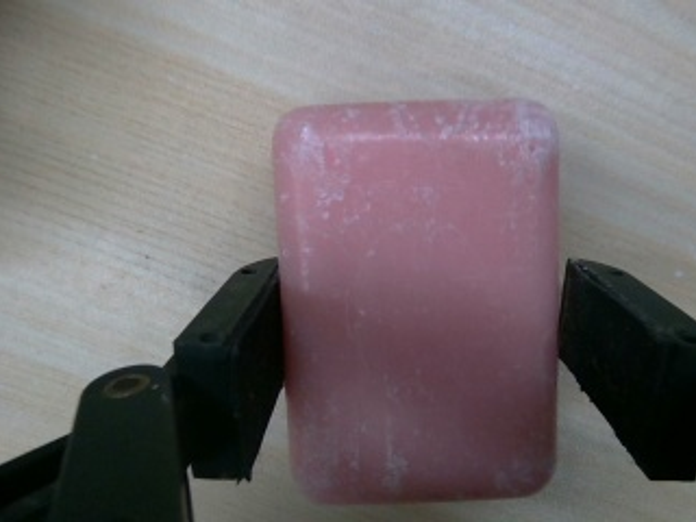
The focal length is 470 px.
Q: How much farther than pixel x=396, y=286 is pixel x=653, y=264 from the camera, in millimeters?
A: 30mm
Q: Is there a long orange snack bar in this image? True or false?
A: False
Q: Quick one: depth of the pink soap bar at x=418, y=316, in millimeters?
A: 78mm
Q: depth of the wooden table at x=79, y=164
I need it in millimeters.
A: 117mm
